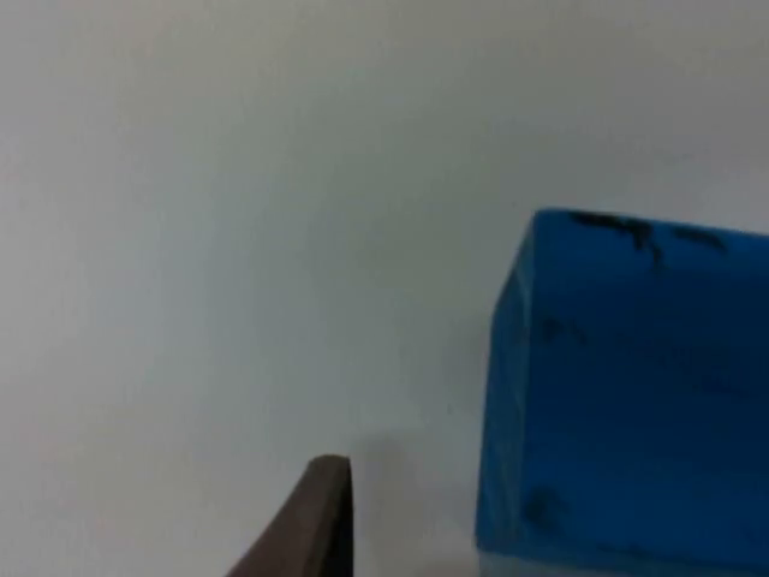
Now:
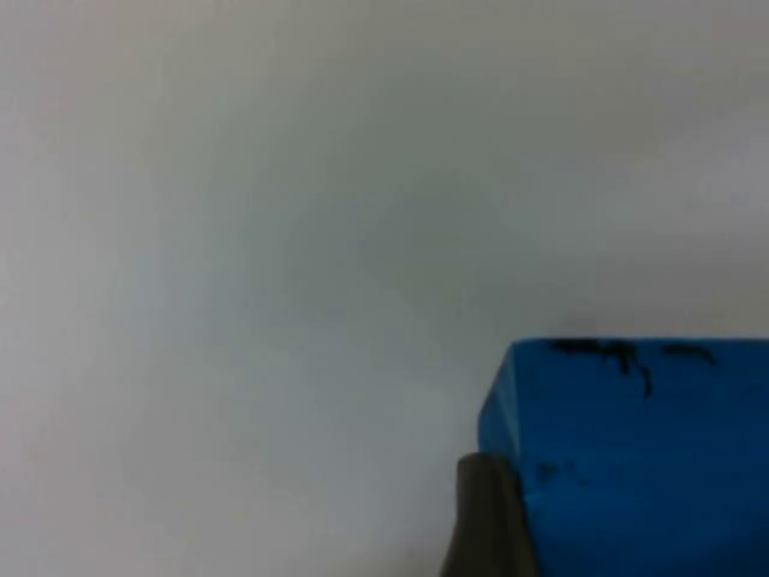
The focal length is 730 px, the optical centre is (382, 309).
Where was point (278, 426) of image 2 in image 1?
[355, 402]
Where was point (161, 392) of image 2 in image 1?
[235, 353]
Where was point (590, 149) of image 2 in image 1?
[717, 147]
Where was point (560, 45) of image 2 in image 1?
[690, 36]
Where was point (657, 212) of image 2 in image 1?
out of view
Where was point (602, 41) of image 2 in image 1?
[735, 37]
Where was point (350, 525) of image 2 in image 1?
[424, 519]
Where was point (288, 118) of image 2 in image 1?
[395, 83]
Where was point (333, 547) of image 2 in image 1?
[404, 540]
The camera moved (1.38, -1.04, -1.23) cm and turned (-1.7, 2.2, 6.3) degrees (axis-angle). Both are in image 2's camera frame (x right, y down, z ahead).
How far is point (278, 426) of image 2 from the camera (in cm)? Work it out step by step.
In image 1: (355, 402)
Lens distortion: small
With the camera's turn undone = (355, 402) rotated by (1.7, -2.2, -6.3) degrees = (336, 384)
Disparity in x = 336 - 278 = 58 px
Pixels from centre = 336 - 382 = -46 px
Depth = (focal length · move right - pixels from centre · move ahead) / disparity = (730 · 1.38 - (-46) · (-1.23)) / 58 = (1007.4 - 56.58) / 58 = 950.82 / 58 = 16.4 cm
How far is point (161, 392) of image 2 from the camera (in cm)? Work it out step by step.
In image 1: (235, 353)
Lens distortion: small
With the camera's turn undone = (235, 353) rotated by (1.7, -2.2, -6.3) degrees = (211, 349)
Disparity in x = 211 - 161 = 50 px
Pixels from centre = 211 - 382 = -171 px
Depth = (focal length · move right - pixels from centre · move ahead) / disparity = (730 · 1.38 - (-171) · (-1.23)) / 50 = (1007.4 - 210.33) / 50 = 797.07 / 50 = 15.9 cm
